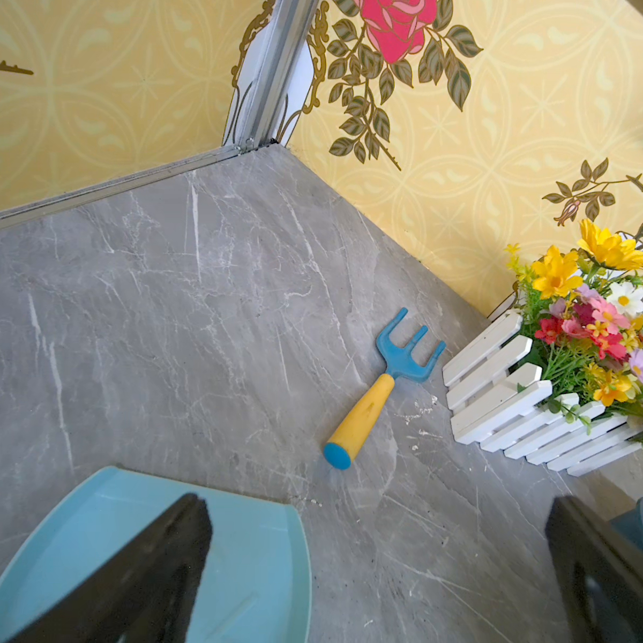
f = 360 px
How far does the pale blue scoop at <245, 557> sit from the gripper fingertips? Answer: The gap is 17.6 cm.
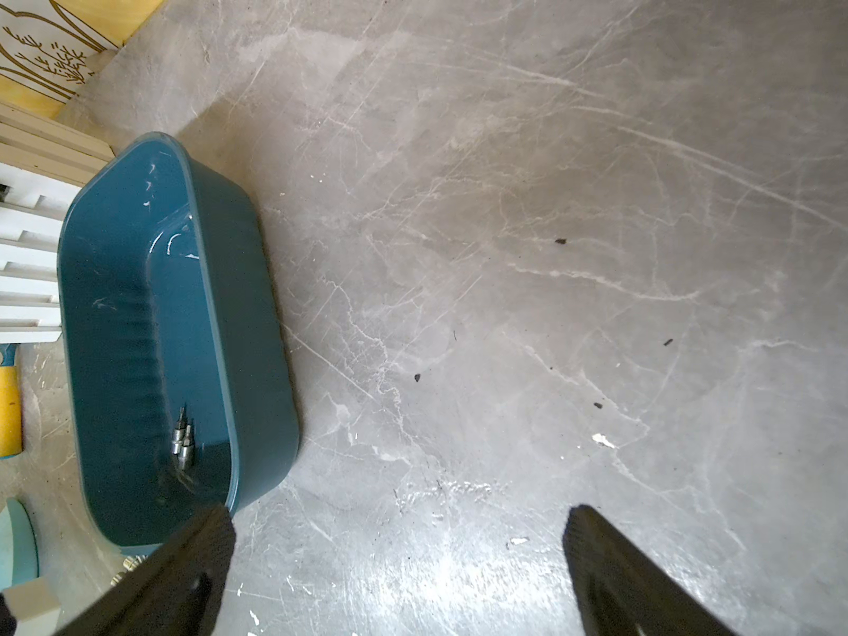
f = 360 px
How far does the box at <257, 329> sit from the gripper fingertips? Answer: The gap is 17.0 cm.
